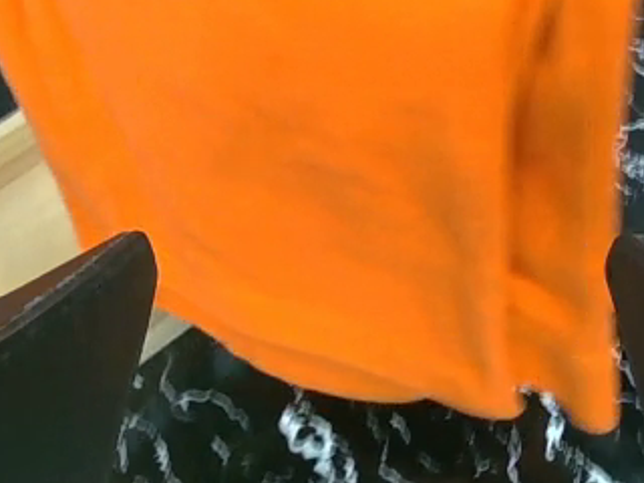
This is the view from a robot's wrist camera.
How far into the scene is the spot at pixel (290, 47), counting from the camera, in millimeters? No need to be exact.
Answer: about 250 mm
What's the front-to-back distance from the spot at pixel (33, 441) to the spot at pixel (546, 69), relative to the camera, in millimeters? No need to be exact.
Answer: about 100 mm
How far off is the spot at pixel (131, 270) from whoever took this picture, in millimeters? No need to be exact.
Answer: about 142 mm
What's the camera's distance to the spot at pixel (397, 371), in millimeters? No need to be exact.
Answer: about 337 mm
